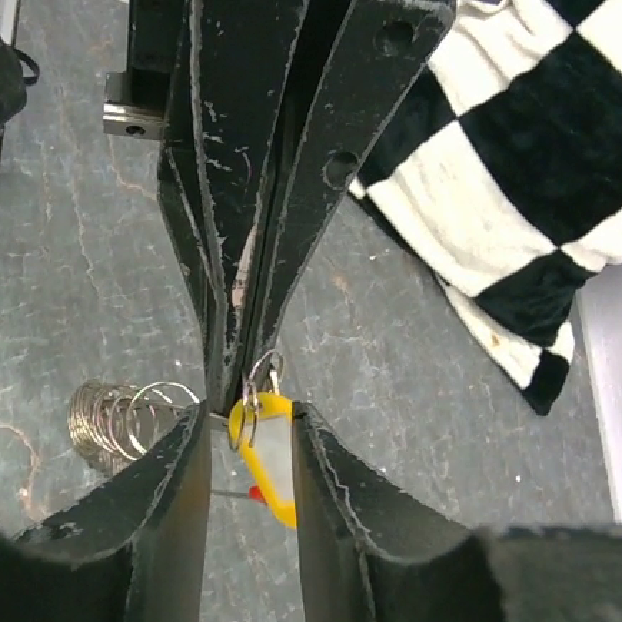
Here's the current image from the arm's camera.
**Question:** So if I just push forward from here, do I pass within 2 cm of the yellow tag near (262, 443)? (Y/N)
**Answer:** N

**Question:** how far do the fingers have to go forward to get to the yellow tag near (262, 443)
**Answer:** 1 cm along the approach axis.

